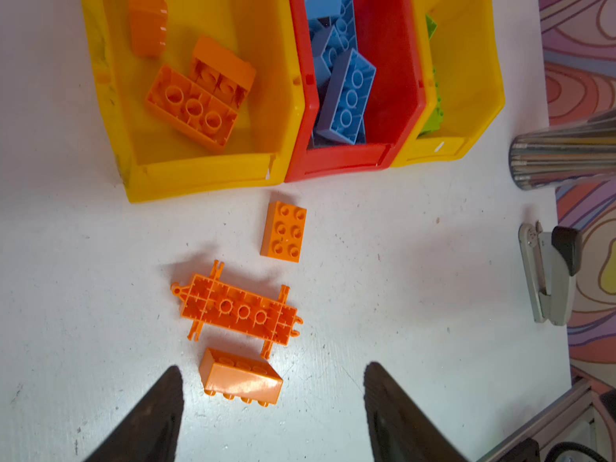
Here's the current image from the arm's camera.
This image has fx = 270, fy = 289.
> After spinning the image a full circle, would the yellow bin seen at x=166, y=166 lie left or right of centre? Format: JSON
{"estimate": "left"}
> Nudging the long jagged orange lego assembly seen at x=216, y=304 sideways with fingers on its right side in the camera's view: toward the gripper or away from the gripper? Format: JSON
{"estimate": "away from the gripper"}
